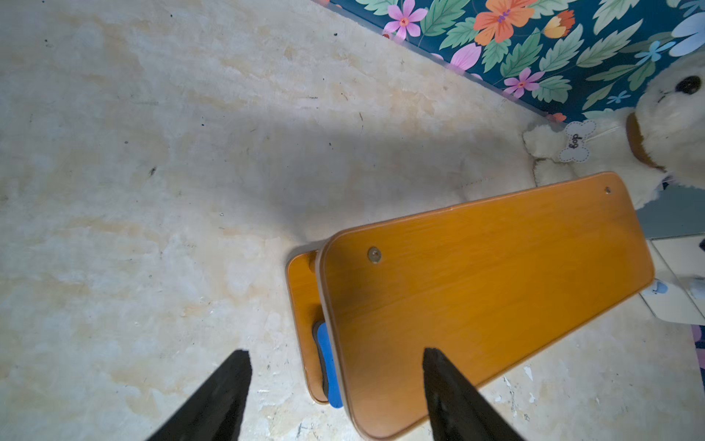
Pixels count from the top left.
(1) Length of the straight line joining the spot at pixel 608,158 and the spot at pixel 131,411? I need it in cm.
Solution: The straight-line distance between the spot at pixel 608,158 and the spot at pixel 131,411 is 59.1 centimetres.
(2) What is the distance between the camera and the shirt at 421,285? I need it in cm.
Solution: This photo doesn't show any shirt.
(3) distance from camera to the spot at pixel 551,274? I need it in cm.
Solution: Looking through the camera, the spot at pixel 551,274 is about 17.9 centimetres away.
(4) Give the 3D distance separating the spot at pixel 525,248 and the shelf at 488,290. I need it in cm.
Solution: The shelf at 488,290 lies at a distance from the spot at pixel 525,248 of about 4.9 centimetres.
